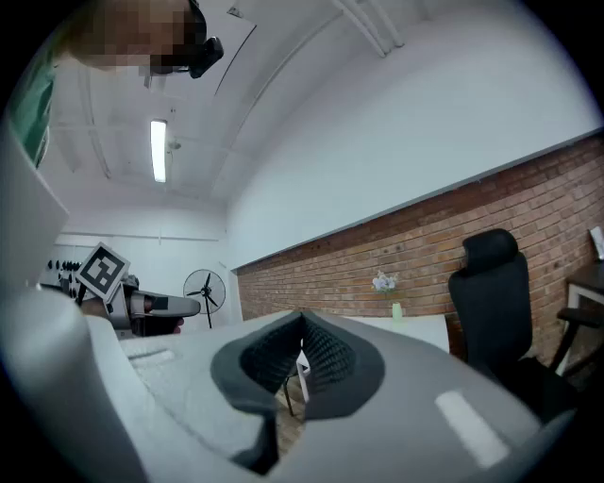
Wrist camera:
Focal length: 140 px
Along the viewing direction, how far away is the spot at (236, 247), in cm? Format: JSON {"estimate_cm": 257.0}
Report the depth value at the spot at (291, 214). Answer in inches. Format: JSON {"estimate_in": 55.9}
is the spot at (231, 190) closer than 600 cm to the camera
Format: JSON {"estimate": true}
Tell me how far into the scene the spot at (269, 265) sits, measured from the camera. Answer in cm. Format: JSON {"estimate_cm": 195.0}
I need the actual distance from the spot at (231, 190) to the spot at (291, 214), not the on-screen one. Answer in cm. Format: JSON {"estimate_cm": 236.0}
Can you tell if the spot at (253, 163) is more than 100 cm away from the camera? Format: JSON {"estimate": true}
